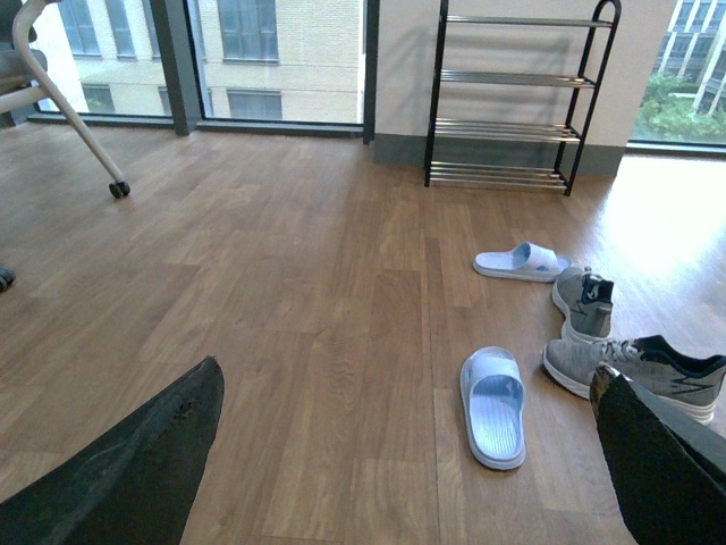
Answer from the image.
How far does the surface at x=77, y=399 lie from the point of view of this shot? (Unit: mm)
That's 757 mm.

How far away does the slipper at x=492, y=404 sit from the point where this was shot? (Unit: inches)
28.9 in or so.

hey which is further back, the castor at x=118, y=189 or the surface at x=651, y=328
It's the castor at x=118, y=189.

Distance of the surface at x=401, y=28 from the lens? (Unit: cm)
Maybe 146.8 cm.

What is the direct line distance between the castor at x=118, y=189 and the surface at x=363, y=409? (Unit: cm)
My estimate is 121.1 cm.

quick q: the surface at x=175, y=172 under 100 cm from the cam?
No.

